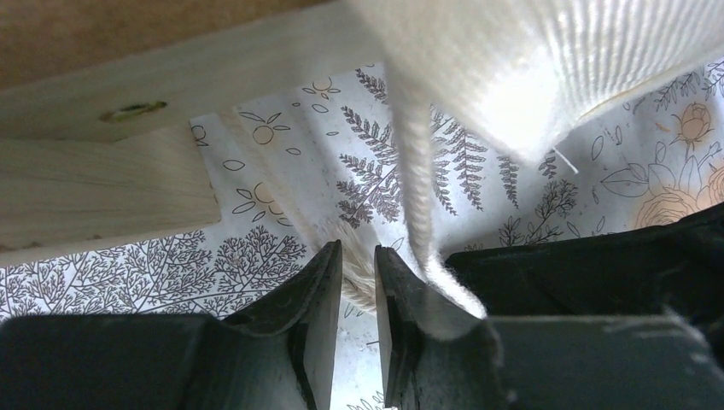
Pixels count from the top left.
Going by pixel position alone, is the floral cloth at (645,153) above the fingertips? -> yes
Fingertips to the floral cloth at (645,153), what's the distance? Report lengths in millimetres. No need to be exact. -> 151 millimetres
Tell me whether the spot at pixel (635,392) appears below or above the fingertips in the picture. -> below
